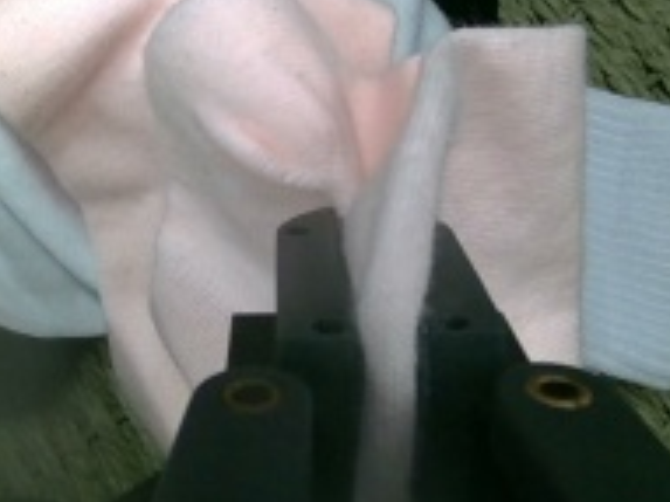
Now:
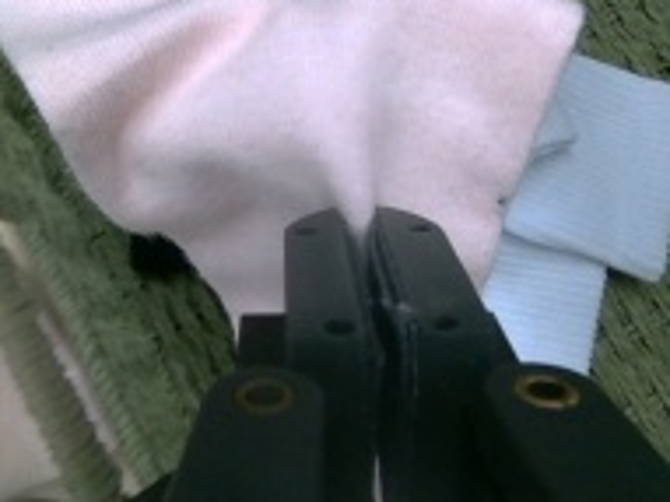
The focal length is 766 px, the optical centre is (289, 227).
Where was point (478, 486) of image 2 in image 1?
on the gripper
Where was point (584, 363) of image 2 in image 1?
out of view
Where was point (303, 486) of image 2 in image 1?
on the gripper
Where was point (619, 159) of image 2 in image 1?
[605, 217]
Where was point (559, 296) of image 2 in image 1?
hidden
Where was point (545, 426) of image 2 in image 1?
on the gripper
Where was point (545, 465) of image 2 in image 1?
on the gripper
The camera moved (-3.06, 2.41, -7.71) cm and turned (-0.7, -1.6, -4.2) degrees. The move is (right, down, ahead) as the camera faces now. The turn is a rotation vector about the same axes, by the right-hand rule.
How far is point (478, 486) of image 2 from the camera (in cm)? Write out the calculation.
Same point in image 1: it moves with the camera, so can't triangulate
Estimated depth ~ 7.8 cm
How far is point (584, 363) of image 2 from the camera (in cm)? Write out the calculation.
Same point in image 1: out of view, so can't triangulate
Estimated depth ~ 25.4 cm
